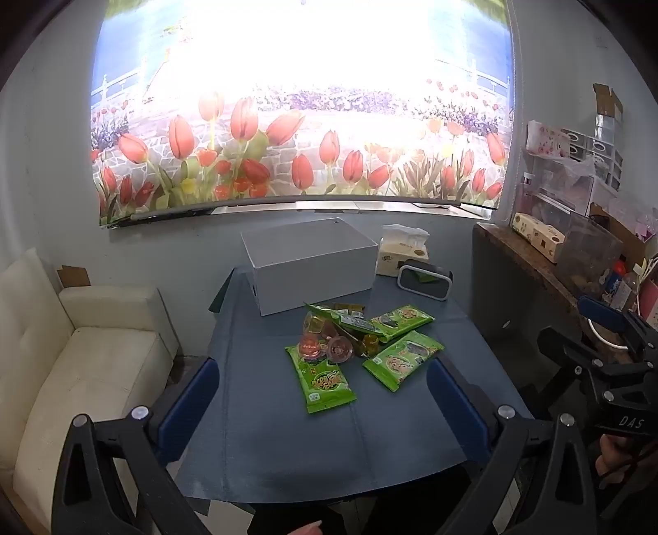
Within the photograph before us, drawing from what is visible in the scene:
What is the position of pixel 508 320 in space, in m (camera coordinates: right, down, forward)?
(1.074, 0.212, 1.187)

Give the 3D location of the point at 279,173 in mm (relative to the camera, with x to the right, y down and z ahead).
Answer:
(-127, -309, 646)

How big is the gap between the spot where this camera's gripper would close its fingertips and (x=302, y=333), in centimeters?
36.2

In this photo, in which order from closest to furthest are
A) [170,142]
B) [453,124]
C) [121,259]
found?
[170,142] < [453,124] < [121,259]

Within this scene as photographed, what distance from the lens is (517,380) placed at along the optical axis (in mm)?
1014

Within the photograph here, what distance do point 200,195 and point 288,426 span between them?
0.64 metres

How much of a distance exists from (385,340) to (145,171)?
2.656 feet

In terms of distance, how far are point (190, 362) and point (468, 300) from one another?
53.24 inches

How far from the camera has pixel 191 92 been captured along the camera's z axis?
0.47 m

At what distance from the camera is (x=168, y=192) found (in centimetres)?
61.3

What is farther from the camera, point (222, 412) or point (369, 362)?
point (369, 362)

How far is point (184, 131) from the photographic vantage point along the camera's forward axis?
0.54m

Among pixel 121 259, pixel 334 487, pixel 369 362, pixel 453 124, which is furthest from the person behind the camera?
pixel 121 259

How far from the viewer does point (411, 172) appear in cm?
68.2

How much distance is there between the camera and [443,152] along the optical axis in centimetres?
65.3

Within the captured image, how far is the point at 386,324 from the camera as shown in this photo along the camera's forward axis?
501 millimetres

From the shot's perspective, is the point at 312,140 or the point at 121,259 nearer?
the point at 312,140

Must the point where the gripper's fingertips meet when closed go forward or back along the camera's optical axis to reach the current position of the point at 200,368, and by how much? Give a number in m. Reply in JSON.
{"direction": "back", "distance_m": 0.041}

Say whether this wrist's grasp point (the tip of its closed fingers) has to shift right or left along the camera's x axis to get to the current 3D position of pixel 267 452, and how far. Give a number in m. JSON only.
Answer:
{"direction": "left", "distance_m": 0.079}

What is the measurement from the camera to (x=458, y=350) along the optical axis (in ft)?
1.48

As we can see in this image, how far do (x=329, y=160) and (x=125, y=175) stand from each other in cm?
65.4

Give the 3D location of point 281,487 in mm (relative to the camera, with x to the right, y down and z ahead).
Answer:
(-56, 262, 247)

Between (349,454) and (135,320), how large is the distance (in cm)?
92.2

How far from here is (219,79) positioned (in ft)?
1.54

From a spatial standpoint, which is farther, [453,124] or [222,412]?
[453,124]

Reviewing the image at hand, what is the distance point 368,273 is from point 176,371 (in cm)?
104.2

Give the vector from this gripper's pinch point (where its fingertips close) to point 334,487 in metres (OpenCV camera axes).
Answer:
(0.012, 0.228, 0.120)
